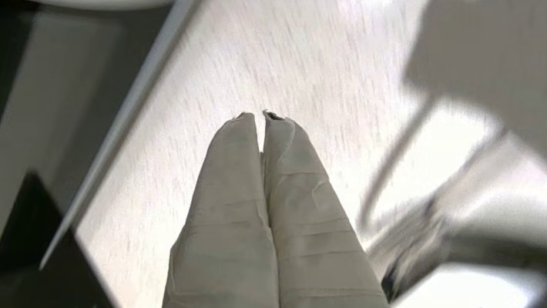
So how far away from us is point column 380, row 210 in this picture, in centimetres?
33.3
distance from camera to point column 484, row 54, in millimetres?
287
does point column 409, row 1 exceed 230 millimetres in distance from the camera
yes
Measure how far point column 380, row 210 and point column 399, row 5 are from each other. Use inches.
5.0
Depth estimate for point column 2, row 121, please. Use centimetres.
33.3
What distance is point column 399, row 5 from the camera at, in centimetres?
30.9
